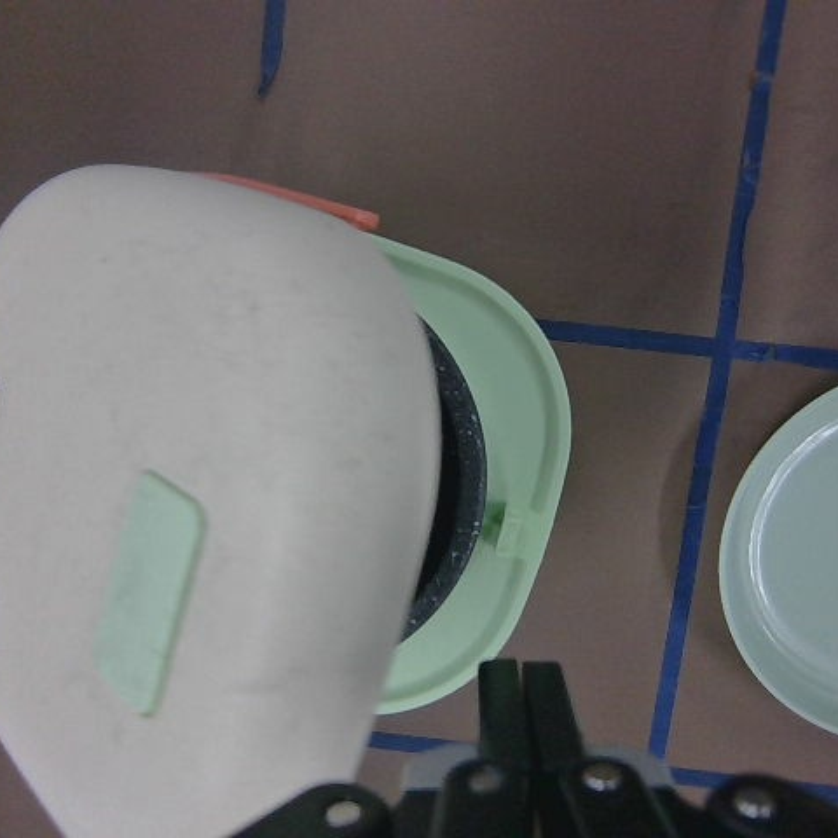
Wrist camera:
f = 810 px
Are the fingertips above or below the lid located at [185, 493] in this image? The fingertips appear below the lid located at [185, 493] in the image.
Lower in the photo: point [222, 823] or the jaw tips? Point [222, 823] is lower in the photo.
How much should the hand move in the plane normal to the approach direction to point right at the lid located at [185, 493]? Move 7.1 centimeters left and 4.1 centimeters up.
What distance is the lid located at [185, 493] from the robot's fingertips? I estimate 8.4 centimeters.
